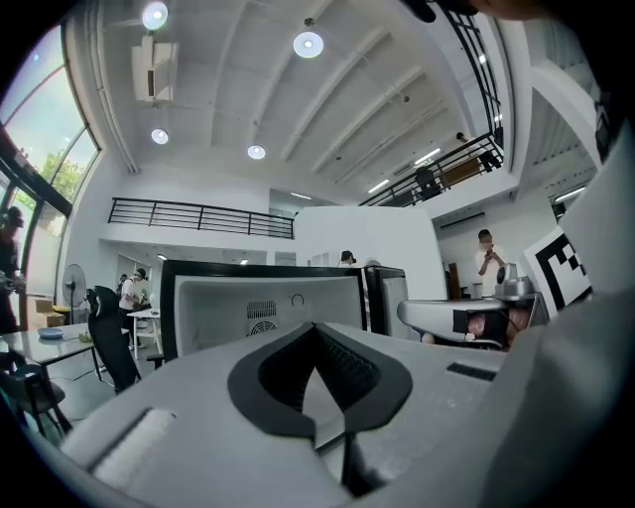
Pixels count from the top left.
Q1. I need to know which is nearer the camera, the fridge @ 262,309 or the point at 357,244.
A1. I'd say the fridge @ 262,309.

Q2. Where along the depth axis is the point at 178,244, counting from the camera in metres?
A2. Maybe 2.94 metres.

Q3. camera to the point at 337,158 distance pls
(in metres)
A3. Maybe 5.03 metres.

